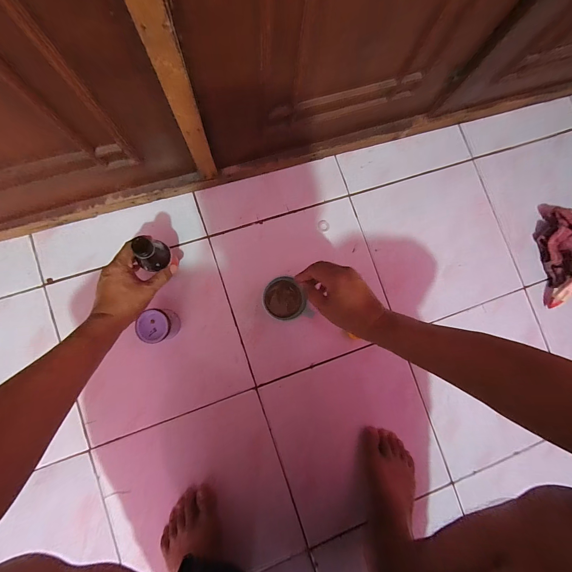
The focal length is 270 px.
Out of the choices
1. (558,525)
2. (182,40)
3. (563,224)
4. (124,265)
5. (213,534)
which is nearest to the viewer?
(558,525)

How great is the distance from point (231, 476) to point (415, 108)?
770mm

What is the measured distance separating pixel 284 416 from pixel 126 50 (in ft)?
1.850

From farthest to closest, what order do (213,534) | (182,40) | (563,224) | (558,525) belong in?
(563,224) → (213,534) → (182,40) → (558,525)

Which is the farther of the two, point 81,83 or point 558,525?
point 81,83

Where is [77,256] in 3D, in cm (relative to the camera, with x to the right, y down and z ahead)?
(-37.5, -5.3, 49.1)

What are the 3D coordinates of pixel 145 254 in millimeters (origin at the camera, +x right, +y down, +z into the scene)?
(-198, -44, 386)

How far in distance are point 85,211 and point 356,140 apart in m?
0.529

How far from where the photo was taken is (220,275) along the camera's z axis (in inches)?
20.51

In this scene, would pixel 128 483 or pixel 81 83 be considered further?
pixel 128 483

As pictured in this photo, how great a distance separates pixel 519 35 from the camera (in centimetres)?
42.4

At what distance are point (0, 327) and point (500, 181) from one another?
103.7cm

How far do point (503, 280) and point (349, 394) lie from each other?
0.414m

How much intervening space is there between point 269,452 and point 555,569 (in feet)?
1.306

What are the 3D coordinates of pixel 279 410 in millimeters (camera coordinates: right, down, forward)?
(-12, 235, 514)

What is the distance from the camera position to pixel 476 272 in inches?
22.79

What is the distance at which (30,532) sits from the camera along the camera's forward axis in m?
0.445

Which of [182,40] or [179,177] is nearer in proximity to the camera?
[182,40]

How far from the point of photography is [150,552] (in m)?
0.462

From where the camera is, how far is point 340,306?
362mm

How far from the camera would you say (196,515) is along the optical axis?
46.2cm

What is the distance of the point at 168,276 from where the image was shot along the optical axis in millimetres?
435

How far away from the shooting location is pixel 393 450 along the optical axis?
0.505m
